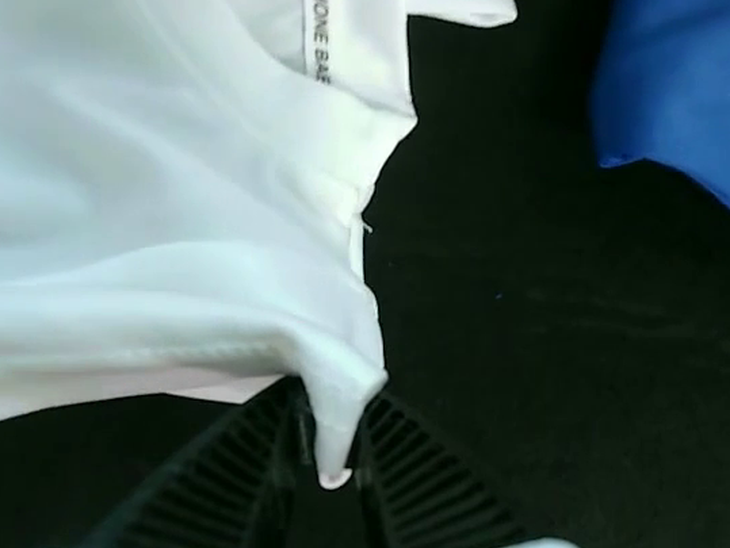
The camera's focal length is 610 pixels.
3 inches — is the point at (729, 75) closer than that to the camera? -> No
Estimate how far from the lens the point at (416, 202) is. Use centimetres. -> 17.4 centimetres
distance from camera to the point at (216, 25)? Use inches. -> 6.0 inches
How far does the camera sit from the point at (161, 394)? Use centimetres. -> 17.0 centimetres
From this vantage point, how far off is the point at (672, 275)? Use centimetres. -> 17.9 centimetres
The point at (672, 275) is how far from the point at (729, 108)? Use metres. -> 0.053 metres
